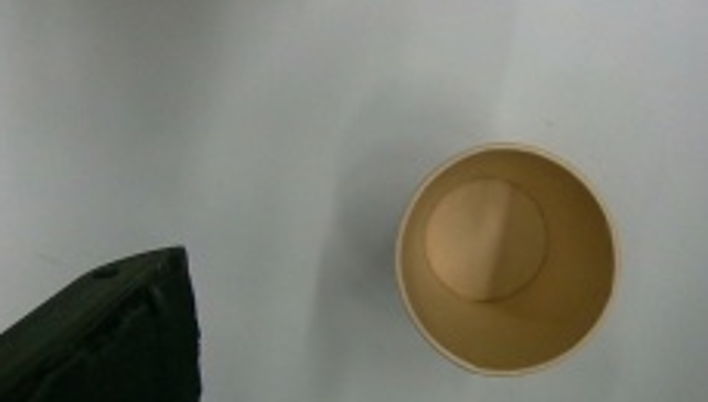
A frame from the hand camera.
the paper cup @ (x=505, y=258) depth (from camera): 28.6 centimeters
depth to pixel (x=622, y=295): 28.5 centimeters
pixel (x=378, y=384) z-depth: 29.7 centimeters
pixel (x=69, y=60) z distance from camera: 30.4 centimeters
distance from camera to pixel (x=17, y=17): 30.5 centimeters
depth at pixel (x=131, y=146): 30.3 centimeters
